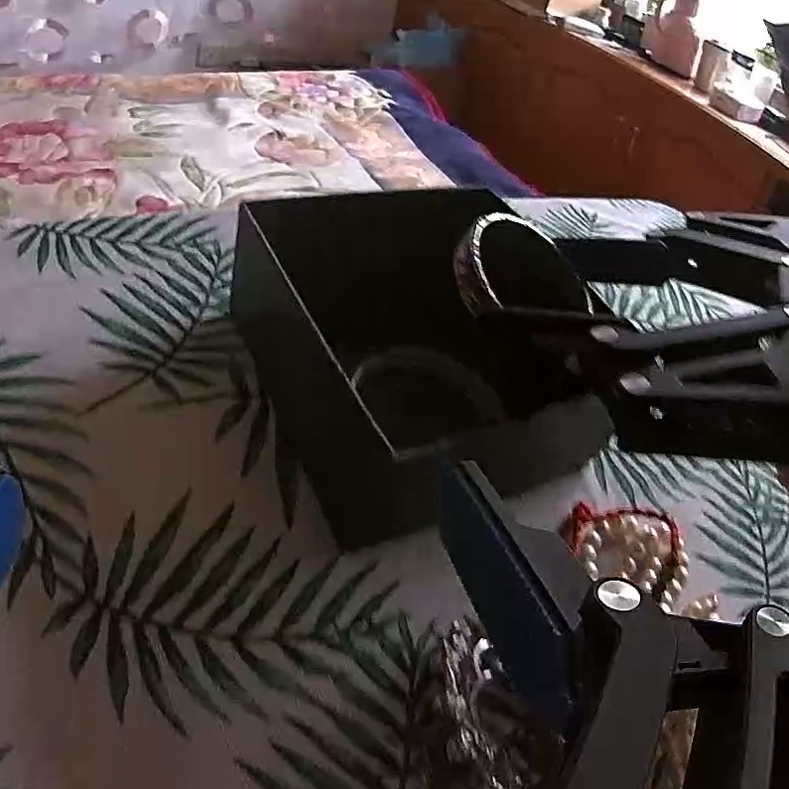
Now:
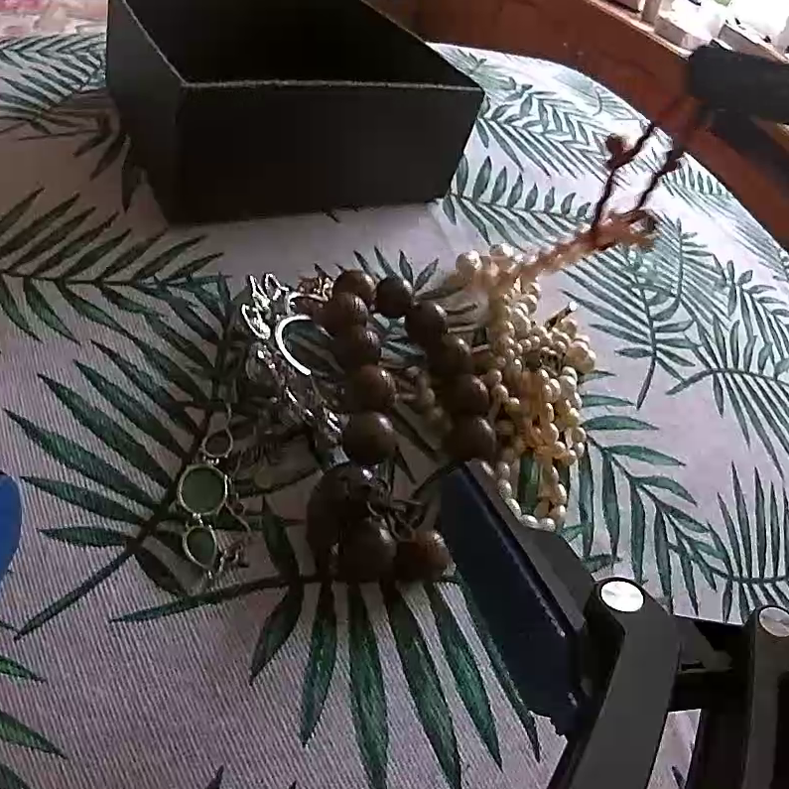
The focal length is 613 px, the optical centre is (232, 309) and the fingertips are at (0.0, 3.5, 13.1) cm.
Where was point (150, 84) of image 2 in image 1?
[304, 365]
